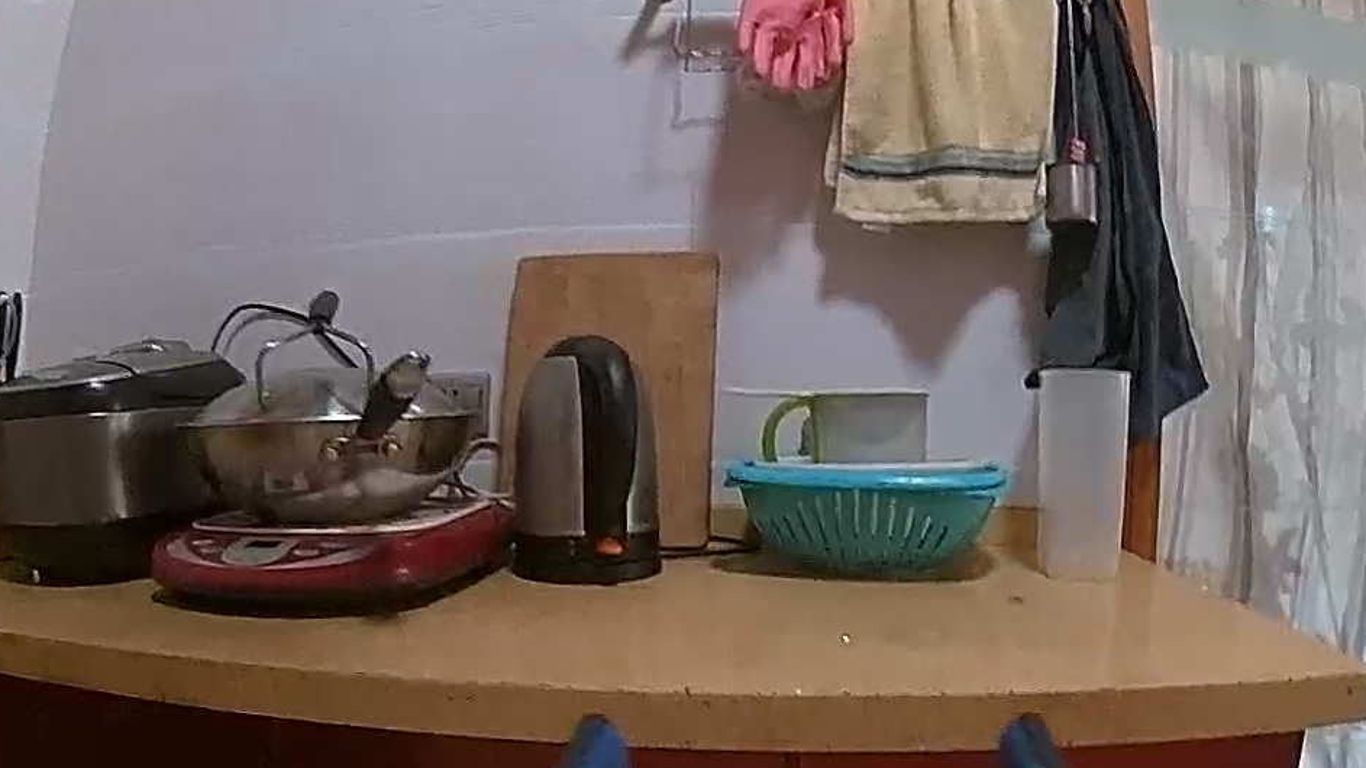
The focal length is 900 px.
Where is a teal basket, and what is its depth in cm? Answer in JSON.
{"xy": [842, 518], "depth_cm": 82.5}
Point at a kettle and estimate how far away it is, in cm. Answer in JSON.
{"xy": [584, 413], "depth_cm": 78.4}
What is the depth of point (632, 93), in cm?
101.9
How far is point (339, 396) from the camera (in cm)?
65.5
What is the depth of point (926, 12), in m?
0.919
